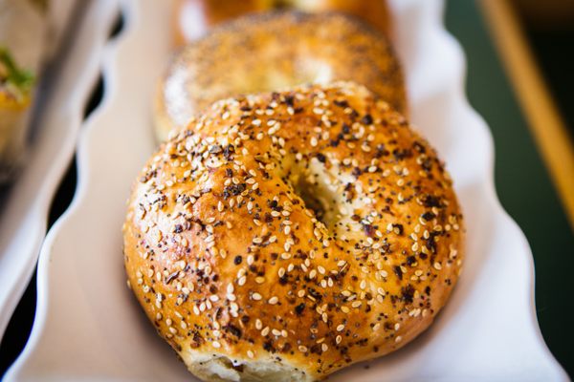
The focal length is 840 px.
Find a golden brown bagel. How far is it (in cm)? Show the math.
Pixel: (275, 63)
Opposite edges: (161, 80), (388, 46)
Apparent size = sqrt((388 - 161)^2 + (80 - 46)^2) = 230 px
True size: about 10.0 cm
Distance from the camera = focal length * true size / apparent size = 840 * 10.0 / 230 = 36.5 cm
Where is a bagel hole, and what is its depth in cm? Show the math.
Pixel: (311, 199)
Opposite edges: (298, 179), (327, 225)
Apparent size = sqrt((327 - 298)^2 + (225 - 179)^2) = 54 px
True size: about 2.0 cm
Distance from the camera = focal length * true size / apparent size = 840 * 2.0 / 54 = 31.1 cm
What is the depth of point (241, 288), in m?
0.265
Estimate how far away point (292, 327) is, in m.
0.268
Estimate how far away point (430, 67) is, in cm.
39.1
